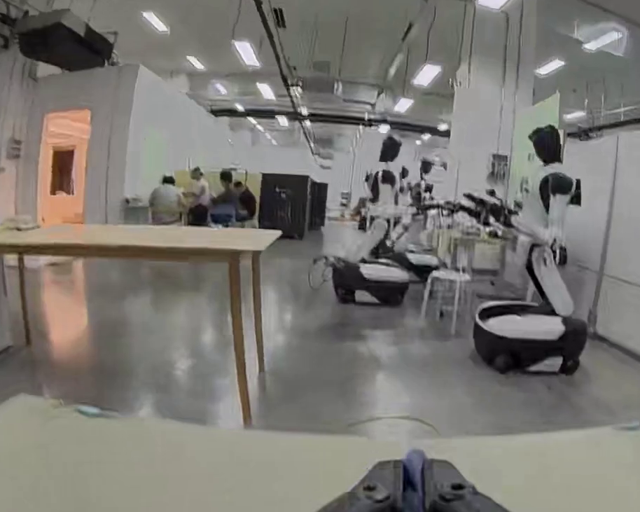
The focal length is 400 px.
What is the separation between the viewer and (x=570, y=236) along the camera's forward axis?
10.435 feet

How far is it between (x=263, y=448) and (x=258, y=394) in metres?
1.228

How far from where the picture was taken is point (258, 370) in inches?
84.66

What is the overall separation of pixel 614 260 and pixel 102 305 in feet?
14.281

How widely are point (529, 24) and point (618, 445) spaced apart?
6366 mm

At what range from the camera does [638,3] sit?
14.346 feet

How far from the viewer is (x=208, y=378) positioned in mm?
2039

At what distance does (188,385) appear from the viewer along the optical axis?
194.3 cm

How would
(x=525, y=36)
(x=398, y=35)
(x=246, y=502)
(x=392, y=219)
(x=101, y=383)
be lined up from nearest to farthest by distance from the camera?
1. (x=246, y=502)
2. (x=101, y=383)
3. (x=392, y=219)
4. (x=525, y=36)
5. (x=398, y=35)

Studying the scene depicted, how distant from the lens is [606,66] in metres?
6.267

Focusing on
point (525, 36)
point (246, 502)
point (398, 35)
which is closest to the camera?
point (246, 502)

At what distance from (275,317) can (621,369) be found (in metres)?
2.627

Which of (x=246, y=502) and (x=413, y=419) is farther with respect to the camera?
(x=413, y=419)

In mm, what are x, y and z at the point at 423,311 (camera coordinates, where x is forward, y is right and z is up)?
(3434, 913, -492)

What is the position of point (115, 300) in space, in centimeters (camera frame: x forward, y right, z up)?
(347.5, -193.2, -37.2)

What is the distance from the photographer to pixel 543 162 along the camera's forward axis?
2131 mm

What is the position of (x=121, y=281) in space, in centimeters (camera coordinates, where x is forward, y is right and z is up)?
(426.0, -228.0, -24.0)

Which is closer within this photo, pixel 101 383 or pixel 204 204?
pixel 101 383

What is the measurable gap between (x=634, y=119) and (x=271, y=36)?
7.951 metres

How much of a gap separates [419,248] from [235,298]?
3.436 meters

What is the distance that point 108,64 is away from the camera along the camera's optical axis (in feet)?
19.369

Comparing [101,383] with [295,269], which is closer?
[101,383]

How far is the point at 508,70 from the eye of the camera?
507.8cm
